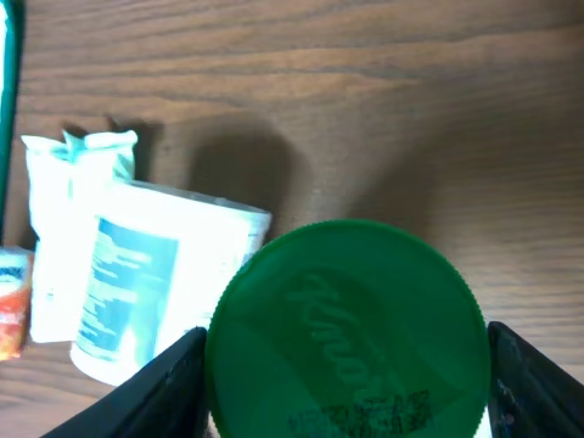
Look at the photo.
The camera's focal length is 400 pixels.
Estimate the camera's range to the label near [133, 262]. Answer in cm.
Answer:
16.1 cm.
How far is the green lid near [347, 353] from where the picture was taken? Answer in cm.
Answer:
8.4 cm.
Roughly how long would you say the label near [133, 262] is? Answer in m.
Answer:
0.054 m.
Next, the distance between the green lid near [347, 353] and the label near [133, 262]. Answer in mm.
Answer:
116 mm.
